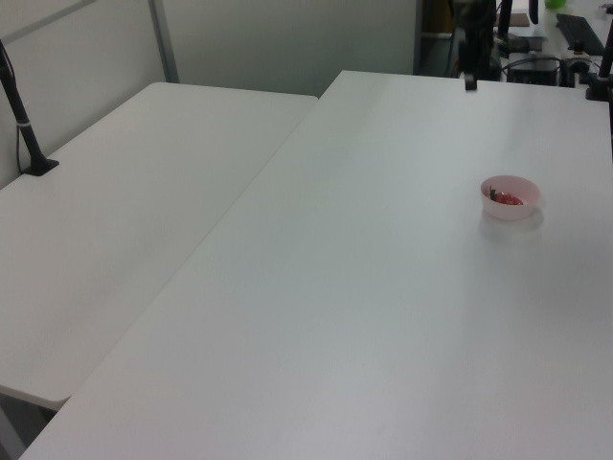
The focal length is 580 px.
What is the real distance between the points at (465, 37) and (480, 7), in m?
0.06
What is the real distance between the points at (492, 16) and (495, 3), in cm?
2.4
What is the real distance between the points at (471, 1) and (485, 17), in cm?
5.0
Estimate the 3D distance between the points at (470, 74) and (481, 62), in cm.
10.2
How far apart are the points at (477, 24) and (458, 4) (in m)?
0.05
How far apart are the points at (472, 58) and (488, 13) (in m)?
0.08
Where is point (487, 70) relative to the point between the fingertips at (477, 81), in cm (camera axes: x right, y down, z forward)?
2.6, -2.9, 2.3
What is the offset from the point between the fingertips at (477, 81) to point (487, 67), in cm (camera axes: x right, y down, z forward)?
2.5, -3.4, 1.9
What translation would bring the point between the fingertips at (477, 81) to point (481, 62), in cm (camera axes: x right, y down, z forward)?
1.3, -4.3, 2.0
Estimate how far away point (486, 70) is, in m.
1.17
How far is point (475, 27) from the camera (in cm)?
105.8
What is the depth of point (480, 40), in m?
1.08
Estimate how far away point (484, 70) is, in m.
1.17
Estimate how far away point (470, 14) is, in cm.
104.9
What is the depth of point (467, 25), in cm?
106.2
